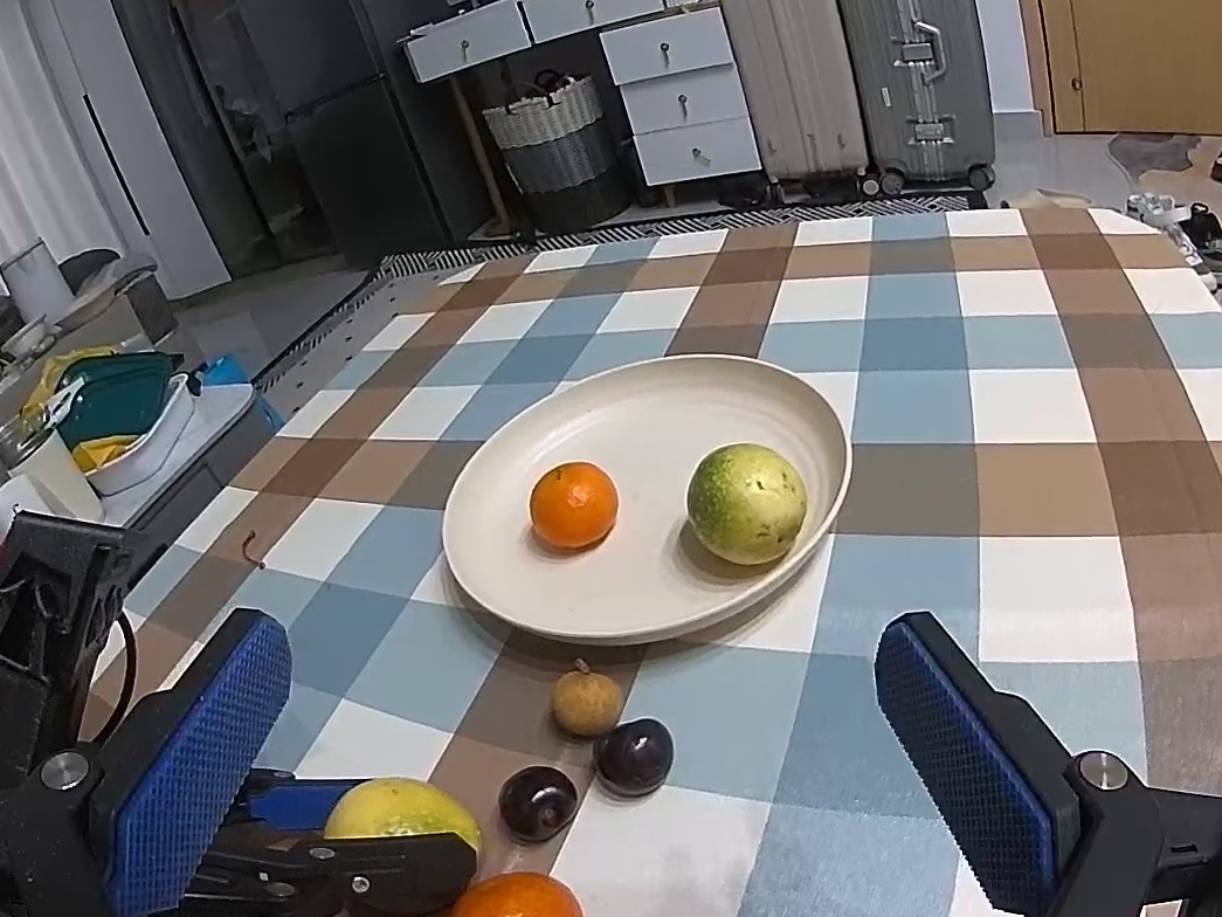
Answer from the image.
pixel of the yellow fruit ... (401, 808)
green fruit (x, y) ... (746, 503)
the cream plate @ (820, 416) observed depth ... 35.4 cm
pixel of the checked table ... (1076, 431)
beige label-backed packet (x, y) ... No beige label-backed packet visible
